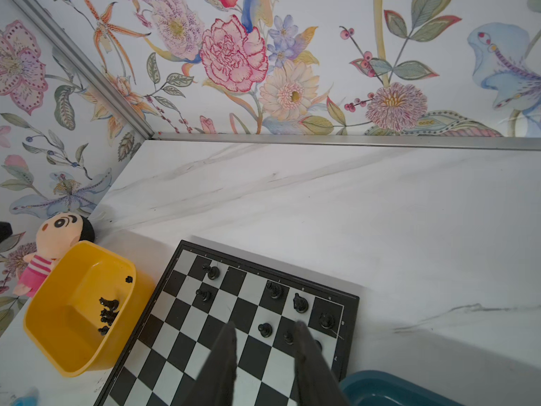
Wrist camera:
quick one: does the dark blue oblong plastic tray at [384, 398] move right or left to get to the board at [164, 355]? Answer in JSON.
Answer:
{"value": "left"}
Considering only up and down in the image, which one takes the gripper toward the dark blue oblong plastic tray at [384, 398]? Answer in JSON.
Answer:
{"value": "down"}
